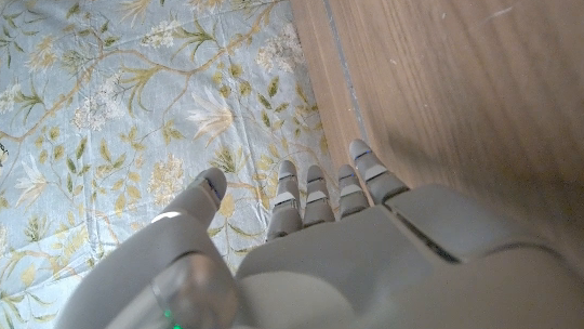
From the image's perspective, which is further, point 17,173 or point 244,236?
point 17,173

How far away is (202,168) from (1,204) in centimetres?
49.8

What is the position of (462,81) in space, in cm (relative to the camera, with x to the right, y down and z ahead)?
(8.1, -3.6, 11.9)

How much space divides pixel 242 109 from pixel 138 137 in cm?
22.7

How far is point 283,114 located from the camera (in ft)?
1.727

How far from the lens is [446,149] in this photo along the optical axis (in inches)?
5.61

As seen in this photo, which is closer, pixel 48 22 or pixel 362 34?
pixel 362 34

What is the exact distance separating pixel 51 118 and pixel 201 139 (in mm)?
380

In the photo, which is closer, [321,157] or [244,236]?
[244,236]

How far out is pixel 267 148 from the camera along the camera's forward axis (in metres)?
0.505

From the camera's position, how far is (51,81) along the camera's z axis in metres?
0.561

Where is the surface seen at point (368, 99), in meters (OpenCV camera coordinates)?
(0.074, -0.059, 0.240)

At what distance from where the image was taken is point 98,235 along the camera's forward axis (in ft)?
1.495

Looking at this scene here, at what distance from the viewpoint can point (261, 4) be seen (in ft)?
1.923

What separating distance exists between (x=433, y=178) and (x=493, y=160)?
0.051m

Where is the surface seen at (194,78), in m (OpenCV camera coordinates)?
(-0.222, -0.178, 0.534)

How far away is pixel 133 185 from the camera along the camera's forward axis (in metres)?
0.472

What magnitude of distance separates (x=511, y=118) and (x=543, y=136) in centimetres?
1.3

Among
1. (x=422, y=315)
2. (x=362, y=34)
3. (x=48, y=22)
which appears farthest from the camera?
(x=48, y=22)

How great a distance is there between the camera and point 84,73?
55.2 centimetres

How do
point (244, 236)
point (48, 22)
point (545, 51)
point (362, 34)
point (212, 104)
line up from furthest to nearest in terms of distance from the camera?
point (48, 22) > point (212, 104) > point (244, 236) > point (362, 34) > point (545, 51)

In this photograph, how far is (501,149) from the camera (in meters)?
0.107

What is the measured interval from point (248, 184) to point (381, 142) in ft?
1.015
